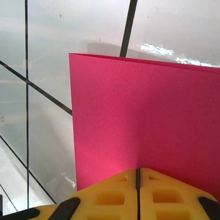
- How should I move, left or right, to get my gripper in line with the flat doubled paper near x=171, y=124?
[1] left [2] right
- [2]
- What's the distance to the flat doubled paper near x=171, y=124 from the camera position?
[1] 5.3 centimeters [2] 7.5 centimeters [3] 10.6 centimeters
- [2]
